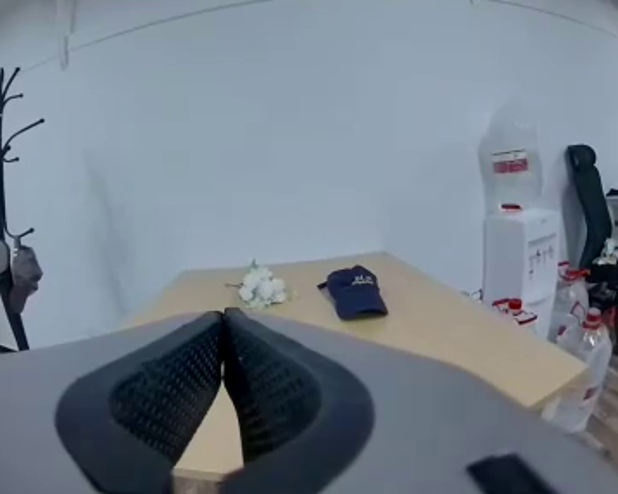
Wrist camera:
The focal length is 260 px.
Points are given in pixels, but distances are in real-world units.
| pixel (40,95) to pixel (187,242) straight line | 1430mm |
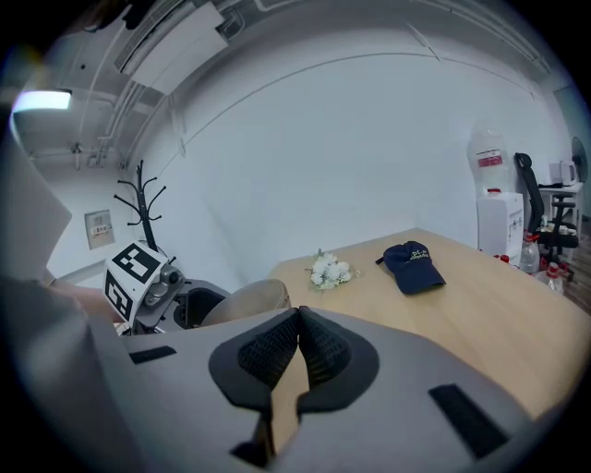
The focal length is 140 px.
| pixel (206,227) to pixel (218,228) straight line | 166mm |
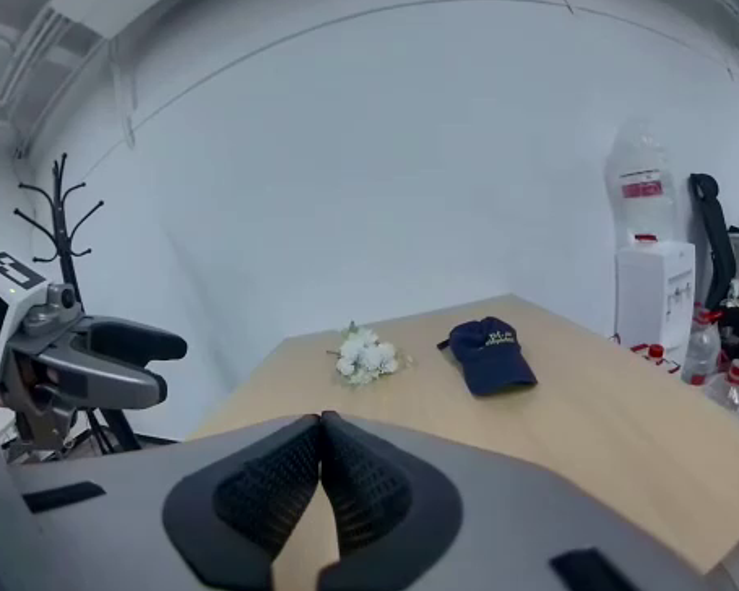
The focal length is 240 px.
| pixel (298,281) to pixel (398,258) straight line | 456mm |
